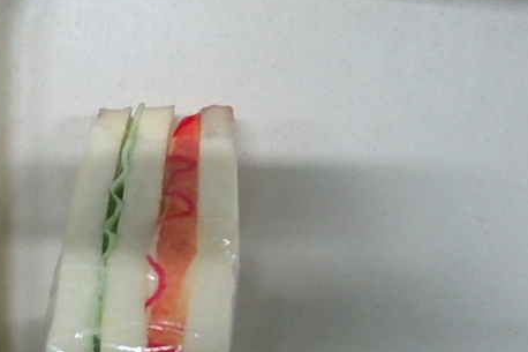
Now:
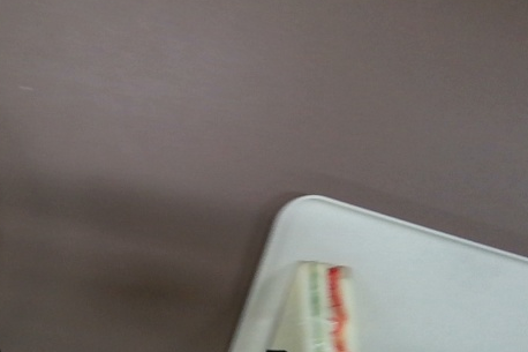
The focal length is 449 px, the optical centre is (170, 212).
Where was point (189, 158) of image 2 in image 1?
out of view
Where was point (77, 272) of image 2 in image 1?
out of view
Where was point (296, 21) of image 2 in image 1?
out of view
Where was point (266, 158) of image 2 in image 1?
out of view
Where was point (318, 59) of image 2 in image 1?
out of view
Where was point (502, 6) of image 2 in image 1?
out of view
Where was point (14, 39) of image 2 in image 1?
out of view
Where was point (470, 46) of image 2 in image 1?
out of view
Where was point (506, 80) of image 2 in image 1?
out of view
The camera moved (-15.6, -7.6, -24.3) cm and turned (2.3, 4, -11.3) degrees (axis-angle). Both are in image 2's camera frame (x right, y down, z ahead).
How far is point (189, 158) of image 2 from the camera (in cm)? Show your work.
Same point in image 1: out of view, so can't triangulate
Depth ≈ 39.6 cm
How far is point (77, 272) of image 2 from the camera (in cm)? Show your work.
Same point in image 1: out of view, so can't triangulate
Depth ≈ 41.1 cm
